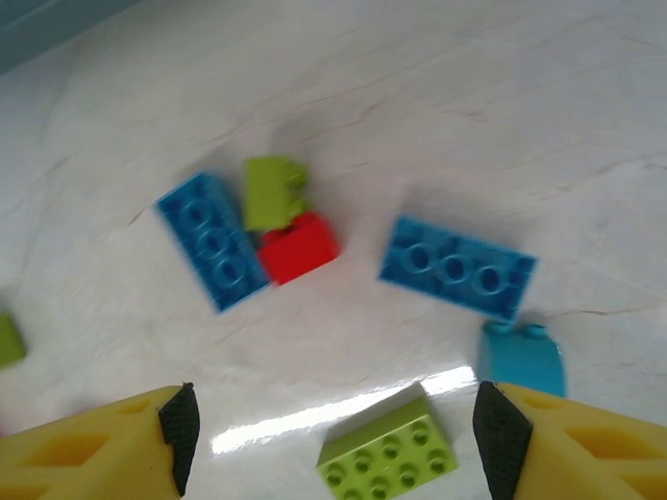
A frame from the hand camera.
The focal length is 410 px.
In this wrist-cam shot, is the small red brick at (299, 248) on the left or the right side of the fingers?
Relative to the gripper, the small red brick at (299, 248) is on the left.
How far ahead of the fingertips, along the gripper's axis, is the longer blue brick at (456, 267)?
Moving straight along its axis, the tool tip reaches the level of the longer blue brick at (456, 267) after 9 centimetres.
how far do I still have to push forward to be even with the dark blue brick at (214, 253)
To be level with the dark blue brick at (214, 253), the gripper must still advance 11 centimetres.
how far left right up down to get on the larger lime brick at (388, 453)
The in-plane displacement between the gripper axis and the larger lime brick at (388, 453) amounts to 3 centimetres right and 11 centimetres down.
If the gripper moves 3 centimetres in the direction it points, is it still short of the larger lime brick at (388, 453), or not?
Yep.
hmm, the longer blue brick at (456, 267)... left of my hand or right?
To bring the tool in line with the longer blue brick at (456, 267), nudge it right.
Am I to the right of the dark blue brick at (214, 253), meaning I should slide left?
Yep.
